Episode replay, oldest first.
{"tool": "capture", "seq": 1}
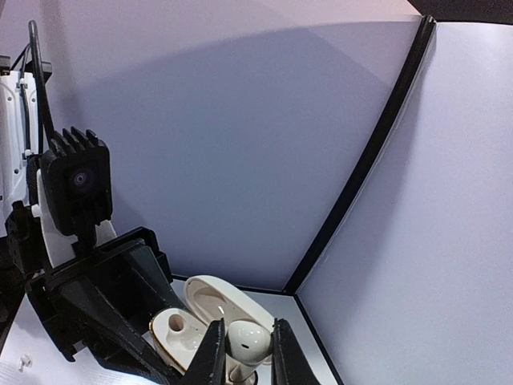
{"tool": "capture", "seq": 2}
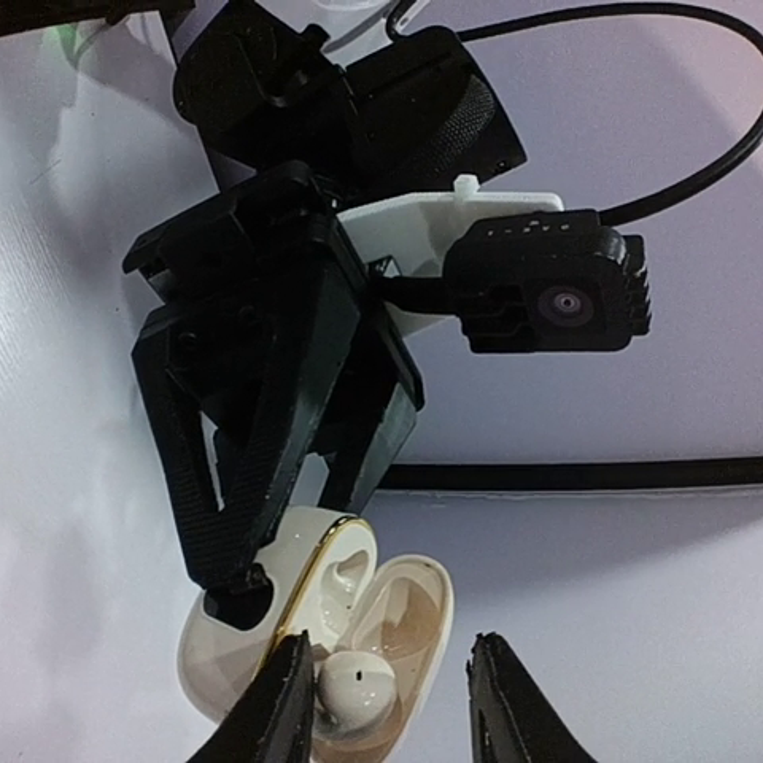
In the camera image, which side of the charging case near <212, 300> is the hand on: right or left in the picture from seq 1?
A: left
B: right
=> B
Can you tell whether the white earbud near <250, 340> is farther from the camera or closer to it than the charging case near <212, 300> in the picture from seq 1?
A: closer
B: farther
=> A
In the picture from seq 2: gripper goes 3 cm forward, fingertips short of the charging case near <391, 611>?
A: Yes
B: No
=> B
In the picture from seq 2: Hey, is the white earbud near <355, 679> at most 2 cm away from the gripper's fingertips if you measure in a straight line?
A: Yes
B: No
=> A
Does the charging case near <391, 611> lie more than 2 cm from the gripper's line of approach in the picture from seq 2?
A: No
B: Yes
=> A
